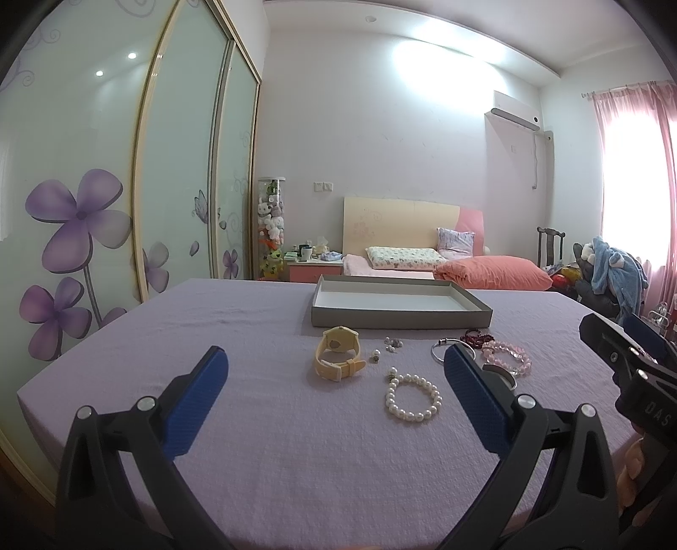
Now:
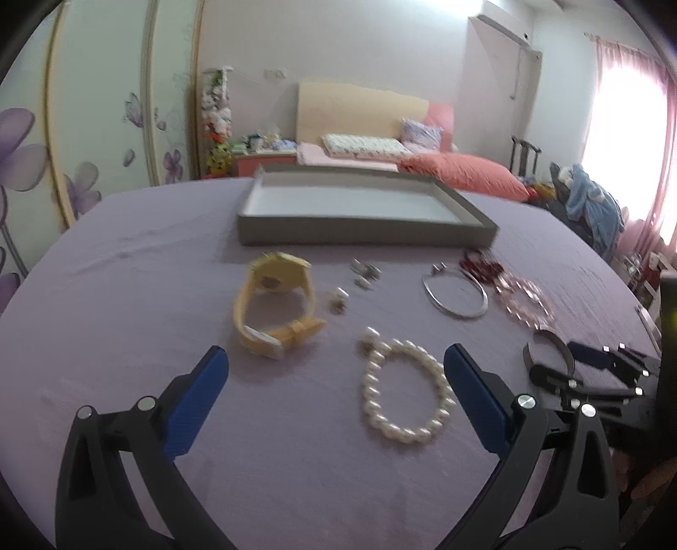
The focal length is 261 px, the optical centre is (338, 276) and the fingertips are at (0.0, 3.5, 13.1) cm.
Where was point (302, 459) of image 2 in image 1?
[348, 424]
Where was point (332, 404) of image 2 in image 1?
[368, 401]
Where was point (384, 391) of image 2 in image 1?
[398, 397]
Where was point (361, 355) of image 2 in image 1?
[386, 382]
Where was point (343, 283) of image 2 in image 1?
[378, 348]
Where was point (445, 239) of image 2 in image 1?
[453, 324]
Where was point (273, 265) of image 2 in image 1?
[337, 333]
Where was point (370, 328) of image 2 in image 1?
[393, 368]
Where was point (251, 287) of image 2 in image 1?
[324, 344]
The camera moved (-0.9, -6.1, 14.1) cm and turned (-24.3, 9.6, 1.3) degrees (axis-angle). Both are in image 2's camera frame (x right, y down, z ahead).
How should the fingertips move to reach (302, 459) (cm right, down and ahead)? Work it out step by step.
Match in image 1: (348, 424)
Lens distortion: significant, but it mostly cancels in the depth
Without the rotation = (348, 424) rotated by (24.3, -9.6, -1.3) degrees = (307, 301)
Shift in y = 301 - 459 = -158 px
Pixels from centre = 301 - 276 = 25 px
Depth = (focal length × move down - pixels from centre × move ahead) / shift = (261 × (-6.1) - 25 × 14.1) / (-158) = (-1592.1 - 352.5) / (-158) = -1944.6 / (-158) = 12.3 cm
Right of the camera ≈ -2.1 cm
Down from the camera ≈ 10.7 cm
From the fingertips = (right, down, depth) - fingertips = (-2.1, 10.7, 12.3) - (0.0, 3.5, 13.1) = (-2.1, 7.2, -0.8) cm
Would closing now pinch that exact spot? no
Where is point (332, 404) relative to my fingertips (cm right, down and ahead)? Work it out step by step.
Match in image 1: (368, 401)
Lens distortion: small
Without the rotation = (368, 401) rotated by (24.3, -9.6, -1.3) degrees = (324, 281)
Shift in y = 281 - 404 = -123 px
Pixels from centre = 281 - 276 = 5 px
Depth = (focal length × move down - pixels from centre × move ahead) / shift = (261 × (-6.1) - 5 × 14.1) / (-123) = (-1592.1 - 70.5) / (-123) = -1662.6 / (-123) = 13.5 cm
Right of the camera ≈ -0.3 cm
Down from the camera ≈ 7.3 cm
From the fingertips = (right, down, depth) - fingertips = (-0.3, 7.3, 13.5) - (0.0, 3.5, 13.1) = (-0.3, 3.8, 0.4) cm
Would closing now pinch that exact spot? no
